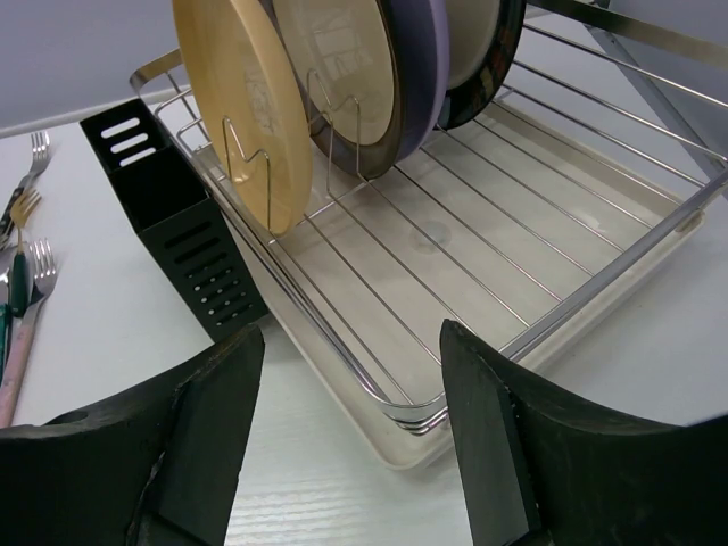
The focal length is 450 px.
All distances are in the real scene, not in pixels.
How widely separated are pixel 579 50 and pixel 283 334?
1.631ft

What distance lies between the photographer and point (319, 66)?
37.5cm

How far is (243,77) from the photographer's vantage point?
0.346 metres

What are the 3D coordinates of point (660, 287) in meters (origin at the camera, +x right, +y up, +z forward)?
(0.231, -0.009, 0.349)

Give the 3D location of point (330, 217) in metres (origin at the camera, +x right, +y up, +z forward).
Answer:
(-0.035, 0.057, 0.440)

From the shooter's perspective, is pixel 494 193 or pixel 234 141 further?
pixel 494 193

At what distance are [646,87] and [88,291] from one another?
0.627 m

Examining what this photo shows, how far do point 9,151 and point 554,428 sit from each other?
782 millimetres

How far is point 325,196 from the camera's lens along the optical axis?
458 millimetres

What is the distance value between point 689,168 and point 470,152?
201 millimetres

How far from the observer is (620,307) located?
344 millimetres

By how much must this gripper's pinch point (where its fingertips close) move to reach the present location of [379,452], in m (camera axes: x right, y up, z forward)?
(0.014, -0.095, 0.142)

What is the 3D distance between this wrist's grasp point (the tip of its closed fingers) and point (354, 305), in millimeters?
228

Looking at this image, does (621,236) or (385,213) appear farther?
(385,213)

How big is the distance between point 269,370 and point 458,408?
26.1 centimetres

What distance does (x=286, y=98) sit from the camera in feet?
0.834

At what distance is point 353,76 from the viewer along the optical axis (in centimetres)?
34.3

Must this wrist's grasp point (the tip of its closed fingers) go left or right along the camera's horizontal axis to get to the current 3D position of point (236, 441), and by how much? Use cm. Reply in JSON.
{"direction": "left", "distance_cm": 3.0}

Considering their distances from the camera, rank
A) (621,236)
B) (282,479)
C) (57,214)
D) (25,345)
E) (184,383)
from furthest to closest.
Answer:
(57,214), (25,345), (621,236), (282,479), (184,383)

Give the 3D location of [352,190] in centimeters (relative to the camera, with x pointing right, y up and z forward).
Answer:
(-1.4, 8.6, 45.6)

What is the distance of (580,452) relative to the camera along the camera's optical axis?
2.06 inches

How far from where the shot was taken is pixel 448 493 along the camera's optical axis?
11.26 inches

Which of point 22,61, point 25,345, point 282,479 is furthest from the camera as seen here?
point 22,61

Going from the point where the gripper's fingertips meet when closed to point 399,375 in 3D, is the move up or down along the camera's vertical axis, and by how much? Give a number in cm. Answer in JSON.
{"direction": "down", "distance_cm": 5.5}

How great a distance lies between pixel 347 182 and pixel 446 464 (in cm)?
28.8

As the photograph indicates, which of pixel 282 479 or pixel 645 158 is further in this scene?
pixel 645 158

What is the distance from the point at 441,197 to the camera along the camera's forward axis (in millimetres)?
434
